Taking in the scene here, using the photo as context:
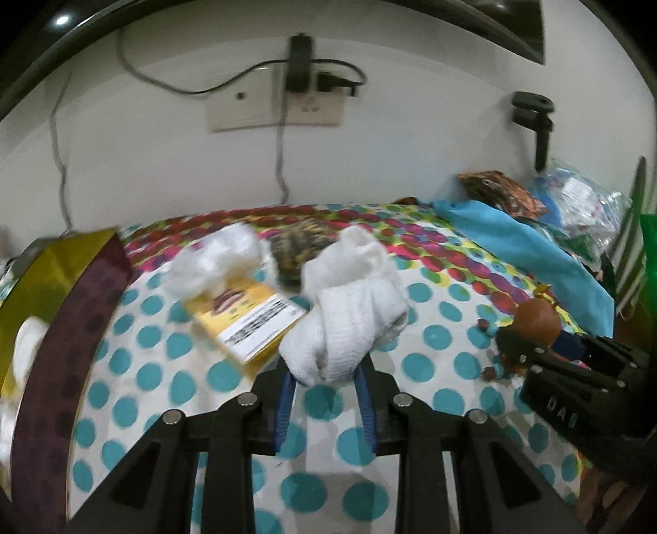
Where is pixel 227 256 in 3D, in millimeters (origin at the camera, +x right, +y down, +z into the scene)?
(-56, -15, 138)

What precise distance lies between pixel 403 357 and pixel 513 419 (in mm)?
95

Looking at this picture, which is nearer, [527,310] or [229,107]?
[527,310]

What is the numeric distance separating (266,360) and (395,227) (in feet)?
0.749

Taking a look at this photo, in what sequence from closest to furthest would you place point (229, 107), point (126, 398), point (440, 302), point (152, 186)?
point (126, 398), point (440, 302), point (229, 107), point (152, 186)

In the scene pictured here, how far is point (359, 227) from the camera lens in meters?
0.160

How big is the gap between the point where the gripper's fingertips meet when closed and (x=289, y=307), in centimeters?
3.6

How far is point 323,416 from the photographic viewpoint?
127 millimetres

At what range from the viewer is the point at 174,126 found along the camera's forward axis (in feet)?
0.751

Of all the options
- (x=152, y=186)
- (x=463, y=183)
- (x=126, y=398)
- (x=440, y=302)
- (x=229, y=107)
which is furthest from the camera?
(x=463, y=183)

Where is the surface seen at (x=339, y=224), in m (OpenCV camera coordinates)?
(0.019, -0.069, 0.294)

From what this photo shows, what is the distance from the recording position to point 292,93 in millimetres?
233

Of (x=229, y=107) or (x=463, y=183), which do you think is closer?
(x=229, y=107)

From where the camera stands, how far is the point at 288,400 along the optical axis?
0.086m

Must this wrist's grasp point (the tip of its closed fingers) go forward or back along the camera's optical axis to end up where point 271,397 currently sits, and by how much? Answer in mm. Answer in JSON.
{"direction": "back", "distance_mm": 53}

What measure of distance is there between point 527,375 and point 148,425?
211mm

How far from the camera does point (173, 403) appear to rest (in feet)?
0.396

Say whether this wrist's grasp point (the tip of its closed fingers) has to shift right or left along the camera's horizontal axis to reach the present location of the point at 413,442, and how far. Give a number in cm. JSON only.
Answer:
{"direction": "right", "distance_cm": 2.4}

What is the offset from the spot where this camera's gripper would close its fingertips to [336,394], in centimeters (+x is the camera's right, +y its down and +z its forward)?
(0.7, 3.2, 0.7)

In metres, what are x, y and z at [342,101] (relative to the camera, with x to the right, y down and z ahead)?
(0.022, -0.221, 0.250)

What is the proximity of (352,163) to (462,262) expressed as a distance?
0.625 feet

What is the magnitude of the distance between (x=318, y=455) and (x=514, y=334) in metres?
0.139

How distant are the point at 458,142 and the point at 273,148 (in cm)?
27.3

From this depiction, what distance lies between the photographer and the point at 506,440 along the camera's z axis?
0.047 meters

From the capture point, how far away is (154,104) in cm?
20.0

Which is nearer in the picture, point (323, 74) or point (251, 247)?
point (251, 247)

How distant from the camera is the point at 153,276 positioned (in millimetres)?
208
